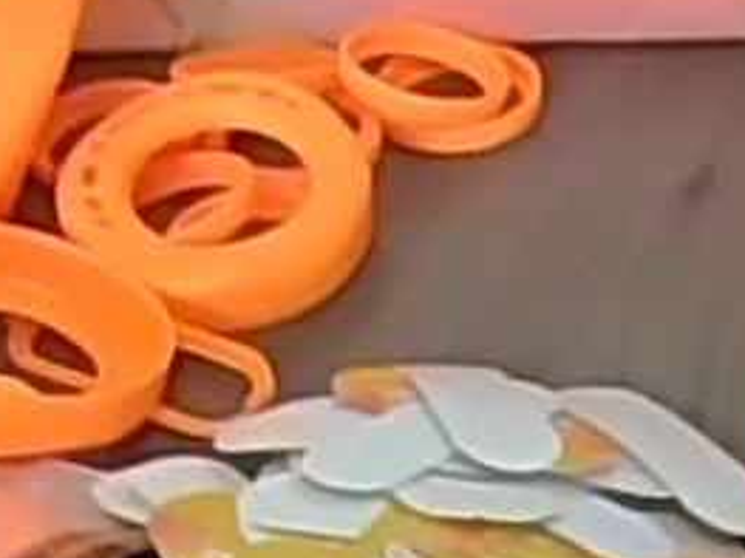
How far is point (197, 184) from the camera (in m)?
0.409
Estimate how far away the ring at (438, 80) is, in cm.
45.9
